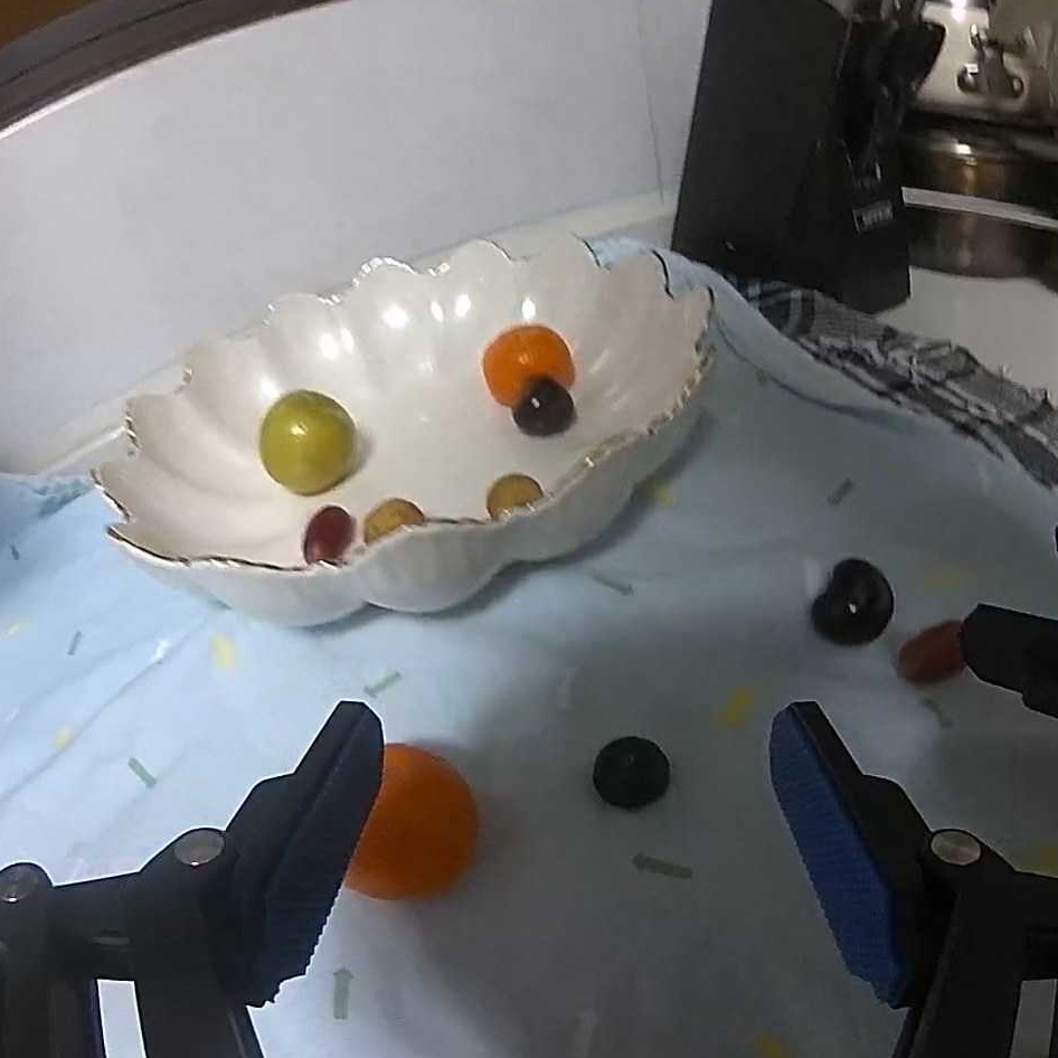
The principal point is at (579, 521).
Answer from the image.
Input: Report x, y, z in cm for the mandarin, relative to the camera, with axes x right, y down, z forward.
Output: (-4.1, 7.2, 15.8)
